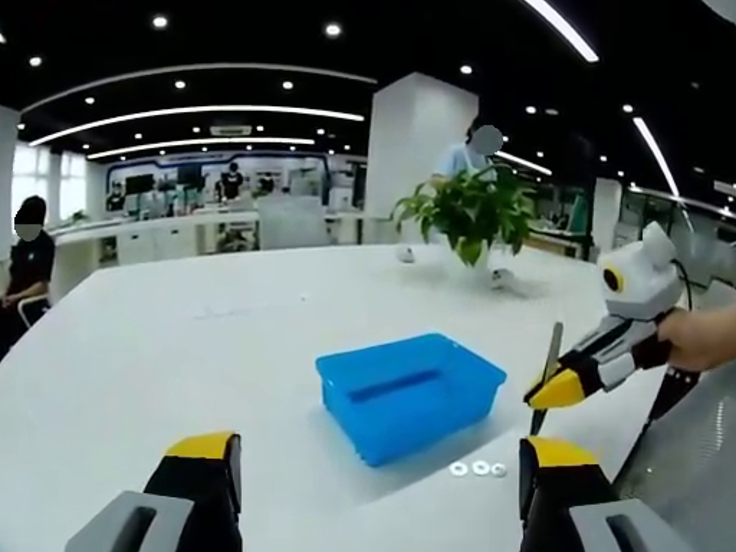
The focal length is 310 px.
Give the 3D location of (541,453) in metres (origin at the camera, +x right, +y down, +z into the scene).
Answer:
(0.059, 0.060, 0.079)

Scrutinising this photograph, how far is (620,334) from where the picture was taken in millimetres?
211

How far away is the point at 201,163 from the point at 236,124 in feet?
2.861

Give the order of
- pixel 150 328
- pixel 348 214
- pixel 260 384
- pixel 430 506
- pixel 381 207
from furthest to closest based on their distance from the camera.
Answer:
pixel 381 207, pixel 348 214, pixel 150 328, pixel 260 384, pixel 430 506

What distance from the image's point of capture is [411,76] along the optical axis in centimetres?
275.8

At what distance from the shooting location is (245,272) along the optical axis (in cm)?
80.2

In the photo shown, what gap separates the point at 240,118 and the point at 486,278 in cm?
511.9

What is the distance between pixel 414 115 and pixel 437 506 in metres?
3.198

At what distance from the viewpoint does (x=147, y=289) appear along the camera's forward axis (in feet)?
2.021

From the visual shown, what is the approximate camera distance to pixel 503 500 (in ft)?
0.582

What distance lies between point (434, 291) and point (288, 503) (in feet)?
1.983

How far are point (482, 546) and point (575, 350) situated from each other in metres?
0.195

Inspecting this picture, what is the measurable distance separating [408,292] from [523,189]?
0.424m

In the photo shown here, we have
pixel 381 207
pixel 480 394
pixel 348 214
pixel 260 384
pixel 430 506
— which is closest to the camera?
pixel 430 506

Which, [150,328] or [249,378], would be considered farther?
[150,328]

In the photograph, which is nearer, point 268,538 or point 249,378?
point 268,538

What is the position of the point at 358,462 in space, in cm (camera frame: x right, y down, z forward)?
(-1.0, 16.1, 22.8)

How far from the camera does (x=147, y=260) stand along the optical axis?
79.89 inches

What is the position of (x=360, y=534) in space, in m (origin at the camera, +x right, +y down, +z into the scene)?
(-0.008, 0.180, 0.156)

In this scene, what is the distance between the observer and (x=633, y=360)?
0.166 m

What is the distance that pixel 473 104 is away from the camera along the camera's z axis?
2981 mm

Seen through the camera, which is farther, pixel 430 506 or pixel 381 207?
pixel 381 207

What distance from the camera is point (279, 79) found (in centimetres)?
348.2
